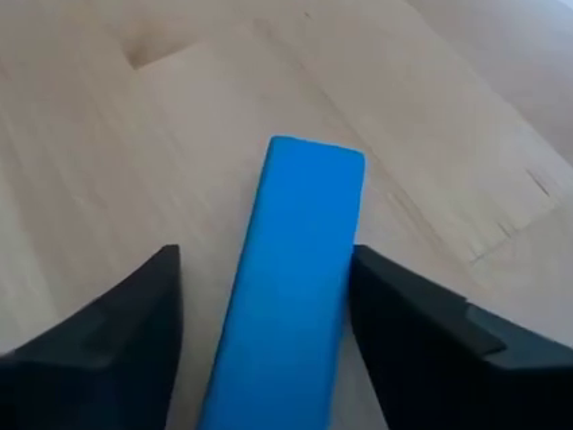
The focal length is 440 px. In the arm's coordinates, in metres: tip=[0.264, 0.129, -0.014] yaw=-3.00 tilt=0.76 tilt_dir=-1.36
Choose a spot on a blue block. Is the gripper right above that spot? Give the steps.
Blue block: pixel (297, 268)
Spot straight below the gripper: (272, 267)
Error right in the image ~ 0.006 m
Error up in the image ~ -0.004 m
Image right, in the arm's axes = (cos(yaw), sin(yaw)) = (cos(-3.00), sin(-3.00)) = (-0.990, -0.141)
Image up, in the arm's axes = (-sin(yaw), cos(yaw)) = (0.141, -0.990)
Move = error right * image right + error up * image up = 0.006 * (-0.990, -0.141) + (-0.004) * (0.141, -0.990) = (-0.007, 0.003) m
New position = tip + move = (0.264, 0.129) + (-0.007, 0.003) = (0.257, 0.132) m
Distance to move = sqrt((-0.007)**2 + 0.003**2) = 0.008 m
Lined up (within 0.02 m)? 0.008 < 0.02, so yes
